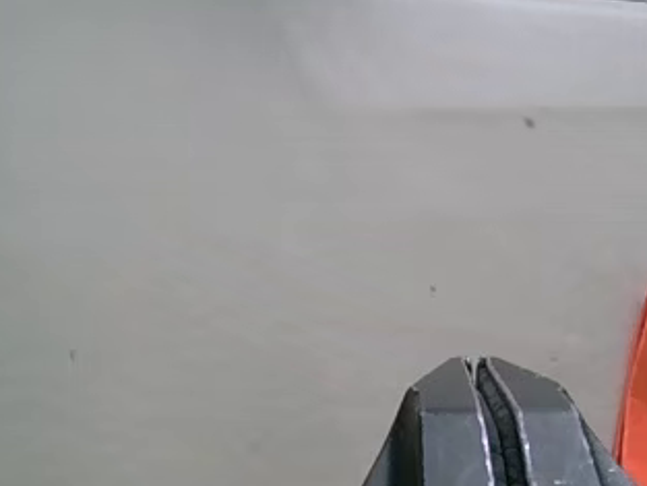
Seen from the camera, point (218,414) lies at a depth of 136 millimetres.
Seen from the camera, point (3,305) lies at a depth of 136 millimetres.
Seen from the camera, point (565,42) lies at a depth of 269 millimetres.
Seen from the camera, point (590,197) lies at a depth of 218 millimetres.
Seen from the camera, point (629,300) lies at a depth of 196 millimetres.
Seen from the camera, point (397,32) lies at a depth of 234 millimetres.
